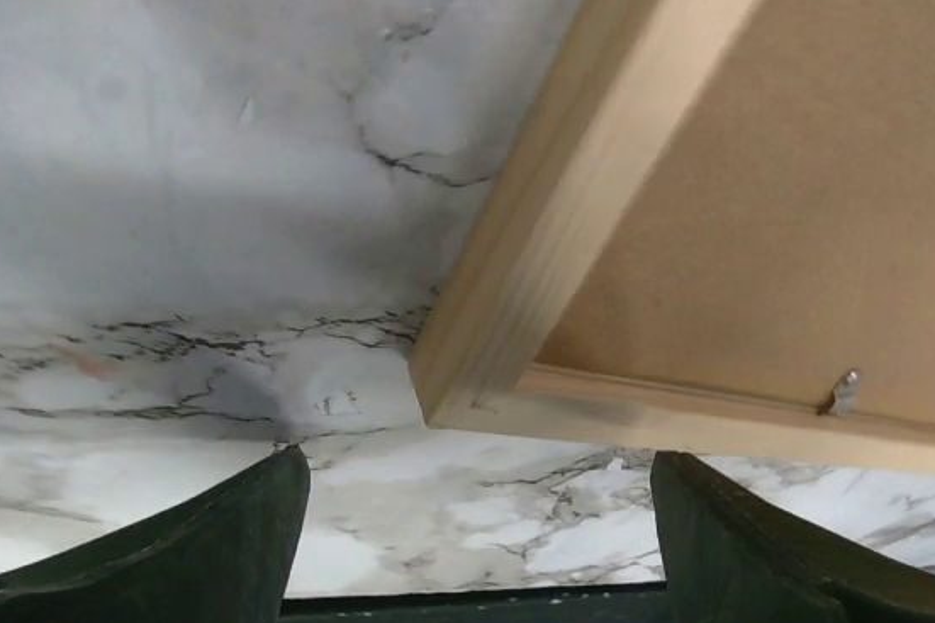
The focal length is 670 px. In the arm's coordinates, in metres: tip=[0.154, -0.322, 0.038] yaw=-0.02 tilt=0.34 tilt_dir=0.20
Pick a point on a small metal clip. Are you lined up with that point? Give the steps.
Small metal clip: at (840, 401)
Where the gripper would land: (455, 395)
Error right in the picture ≈ 0.115 m
Error up in the picture ≈ -0.028 m
Picture right, in the arm's axes = (cos(yaw), sin(yaw)) = (cos(-0.02), sin(-0.02)) = (1.000, -0.020)
Picture up, in the arm's axes = (-sin(yaw), cos(yaw)) = (0.020, 1.000)
Move = error right × picture right + error up × picture up = 0.115 × (1.000, -0.020) + (-0.028) × (0.020, 1.000) = (0.114, -0.030) m
New position = tip + move = (0.154, -0.322) + (0.114, -0.030) = (0.268, -0.352) m
Distance to move = √(0.114² + (-0.030)²) = 0.118 m
Lined up (within 0.02 m)? 0.118 ≥ 0.02, so no
